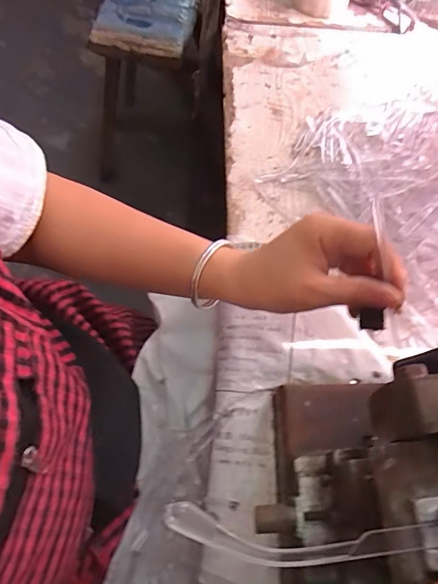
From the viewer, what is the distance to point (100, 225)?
0.406 m

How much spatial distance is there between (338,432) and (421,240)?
0.801ft

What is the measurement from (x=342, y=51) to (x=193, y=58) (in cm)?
104.0

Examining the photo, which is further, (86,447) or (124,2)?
(124,2)

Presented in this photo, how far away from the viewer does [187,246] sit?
392mm

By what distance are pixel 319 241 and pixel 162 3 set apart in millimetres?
1207

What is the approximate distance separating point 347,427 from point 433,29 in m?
0.746

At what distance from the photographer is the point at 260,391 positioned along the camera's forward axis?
1.419 ft

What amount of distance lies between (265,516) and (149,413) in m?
0.242

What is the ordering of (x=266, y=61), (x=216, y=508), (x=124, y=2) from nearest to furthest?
(x=216, y=508)
(x=266, y=61)
(x=124, y=2)

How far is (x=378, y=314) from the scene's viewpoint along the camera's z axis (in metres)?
0.334

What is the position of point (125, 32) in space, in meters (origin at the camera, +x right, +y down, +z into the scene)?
(-0.225, -0.655, 1.151)

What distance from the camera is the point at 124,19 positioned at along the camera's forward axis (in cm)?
118.6

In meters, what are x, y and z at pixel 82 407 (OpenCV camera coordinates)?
(-0.102, 0.090, 0.356)

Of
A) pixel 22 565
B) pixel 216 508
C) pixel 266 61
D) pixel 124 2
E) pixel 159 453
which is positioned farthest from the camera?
pixel 124 2

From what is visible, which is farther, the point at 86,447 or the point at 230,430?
the point at 230,430

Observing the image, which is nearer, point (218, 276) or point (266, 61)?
point (218, 276)

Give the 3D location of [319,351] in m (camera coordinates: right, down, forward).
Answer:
(0.106, 0.062, 0.437)

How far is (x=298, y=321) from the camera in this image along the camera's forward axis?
450 mm

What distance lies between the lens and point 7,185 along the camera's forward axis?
13.25 inches

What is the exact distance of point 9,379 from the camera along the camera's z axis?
286mm

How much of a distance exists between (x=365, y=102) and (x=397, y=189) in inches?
7.70

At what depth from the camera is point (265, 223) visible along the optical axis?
54.0 centimetres
